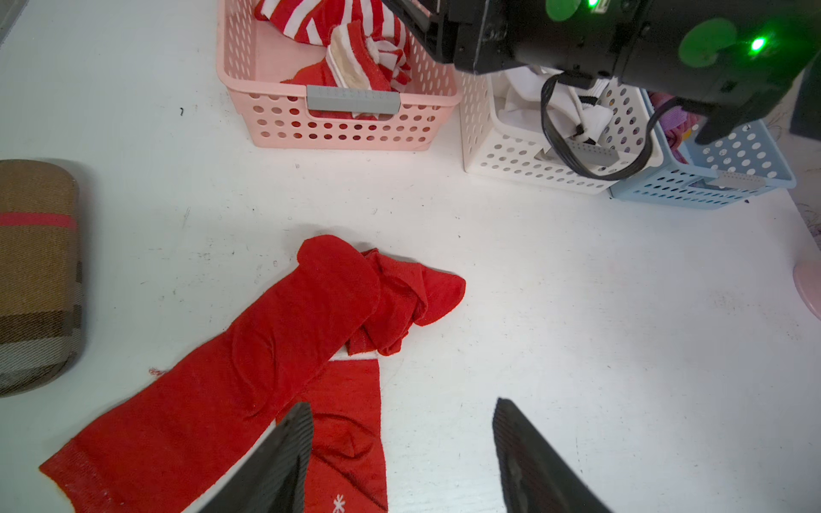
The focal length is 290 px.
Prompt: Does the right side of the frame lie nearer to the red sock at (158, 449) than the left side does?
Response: no

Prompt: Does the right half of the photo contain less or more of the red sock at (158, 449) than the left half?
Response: less

